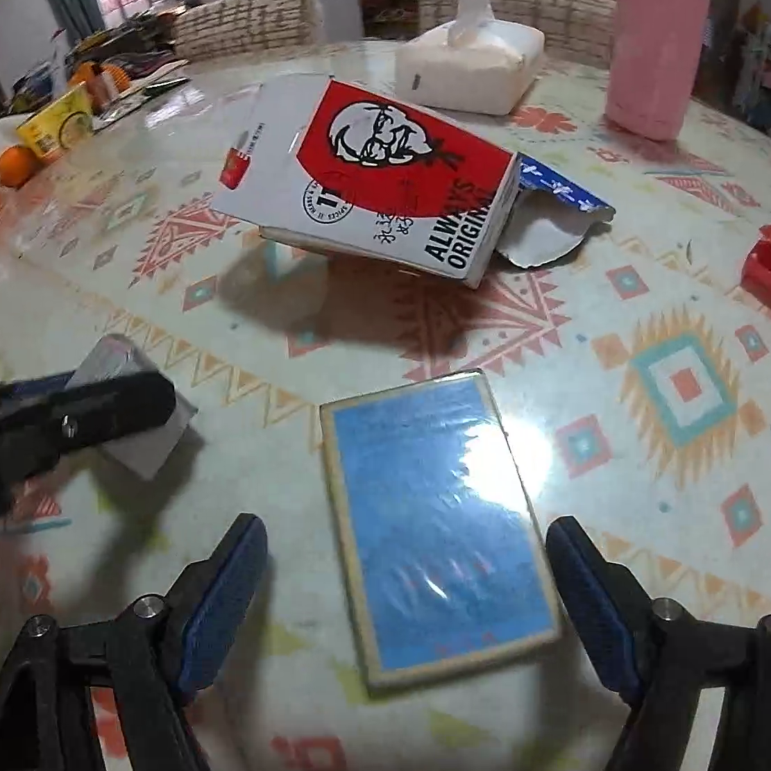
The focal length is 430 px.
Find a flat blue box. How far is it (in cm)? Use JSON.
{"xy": [441, 523], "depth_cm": 11.2}
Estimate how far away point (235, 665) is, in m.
0.110
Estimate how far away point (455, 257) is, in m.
0.136
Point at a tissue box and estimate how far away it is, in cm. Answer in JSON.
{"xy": [469, 65], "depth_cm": 23.0}
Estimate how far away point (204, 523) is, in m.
0.134
